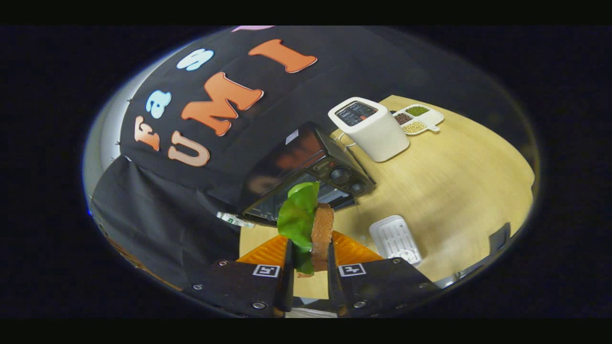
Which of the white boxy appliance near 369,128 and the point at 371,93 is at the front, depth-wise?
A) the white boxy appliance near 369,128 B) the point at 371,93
A)
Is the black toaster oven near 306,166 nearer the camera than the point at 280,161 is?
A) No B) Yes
B)
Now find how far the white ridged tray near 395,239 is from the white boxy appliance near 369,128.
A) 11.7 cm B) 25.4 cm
B)
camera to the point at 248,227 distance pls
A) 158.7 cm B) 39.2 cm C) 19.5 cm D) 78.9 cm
D)
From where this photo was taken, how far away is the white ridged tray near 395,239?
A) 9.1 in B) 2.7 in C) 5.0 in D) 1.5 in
A)
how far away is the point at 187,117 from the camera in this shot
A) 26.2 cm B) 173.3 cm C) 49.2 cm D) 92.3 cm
C)
